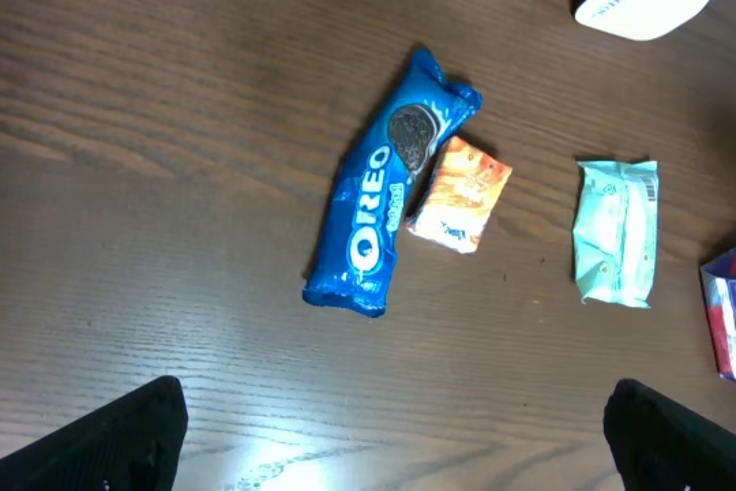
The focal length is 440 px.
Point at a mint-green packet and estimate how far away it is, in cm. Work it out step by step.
Location: (615, 222)
Edge pixels: (613, 301), (616, 162)
Apparent size = √((616 − 613)² + (301 − 162)²) = 139 px
Actual size ≈ 11.6 cm
Distance from the camera = focal length × actual size / apparent size = 440 × 11.6 / 139 = 36.7 cm
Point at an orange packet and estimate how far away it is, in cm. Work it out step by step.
Location: (469, 176)
Edge pixels: (438, 241), (482, 152)
Apparent size = √((482 − 438)² + (241 − 152)²) = 99 px
Actual size ≈ 7.1 cm
Distance from the camera = focal length × actual size / apparent size = 440 × 7.1 / 99 = 31.6 cm
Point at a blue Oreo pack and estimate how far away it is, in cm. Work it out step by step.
Location: (431, 107)
Edge pixels: (332, 306), (441, 71)
Apparent size = √((441 − 332)² + (306 − 71)²) = 259 px
Actual size ≈ 18.5 cm
Distance from the camera = focal length × actual size / apparent size = 440 × 18.5 / 259 = 31.4 cm
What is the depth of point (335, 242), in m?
0.303
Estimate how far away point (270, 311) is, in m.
0.316
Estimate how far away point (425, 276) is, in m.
0.347
